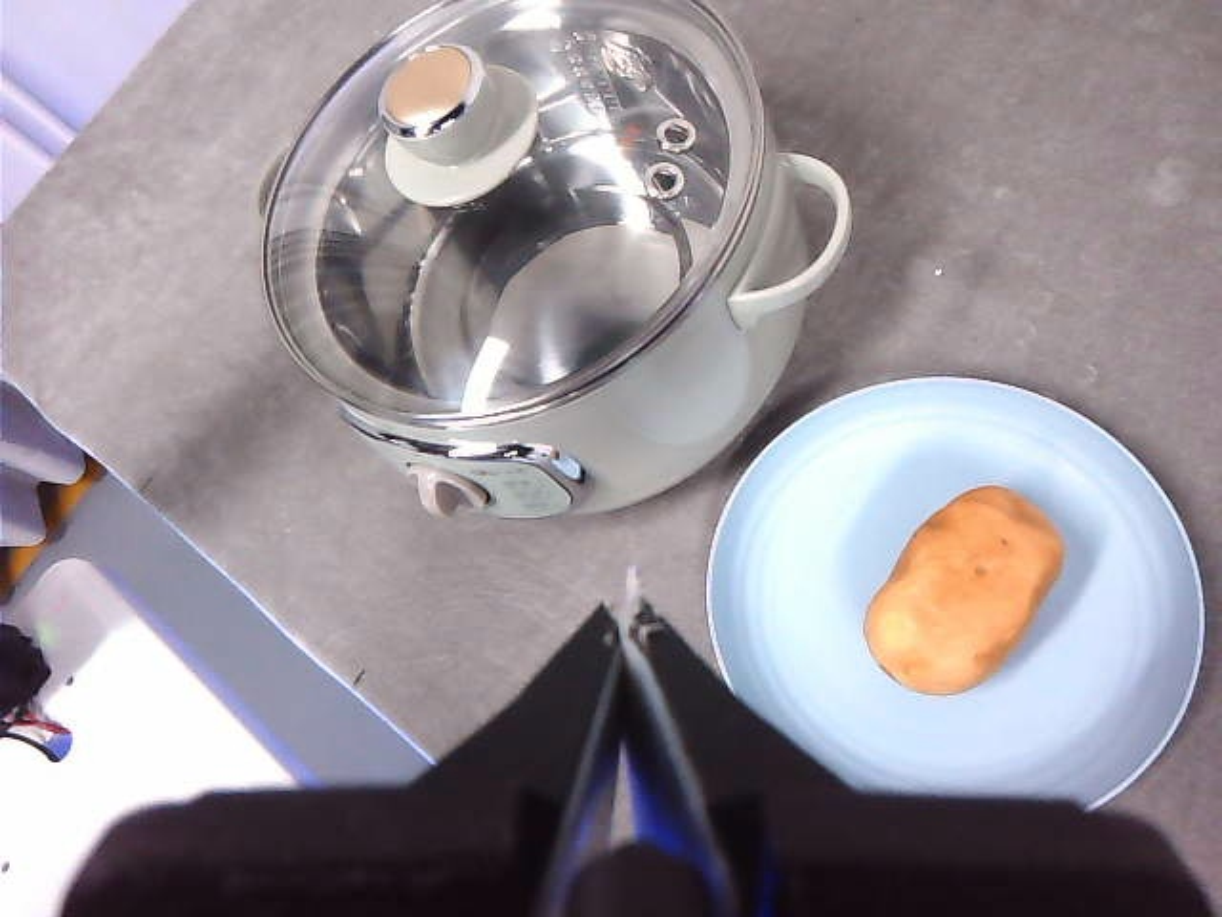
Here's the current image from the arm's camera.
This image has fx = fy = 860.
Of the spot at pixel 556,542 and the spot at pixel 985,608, the spot at pixel 556,542 is lower.
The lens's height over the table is 42 cm.
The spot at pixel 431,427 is 13 cm above the table.
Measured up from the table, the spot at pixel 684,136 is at 9 cm.
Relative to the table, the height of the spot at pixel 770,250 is 11 cm.
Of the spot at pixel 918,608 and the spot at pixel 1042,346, the spot at pixel 1042,346 is lower.
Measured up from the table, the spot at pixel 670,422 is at 8 cm.
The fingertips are 29 cm off the table.
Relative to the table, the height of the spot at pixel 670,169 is 6 cm.
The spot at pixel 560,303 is 2 cm above the table.
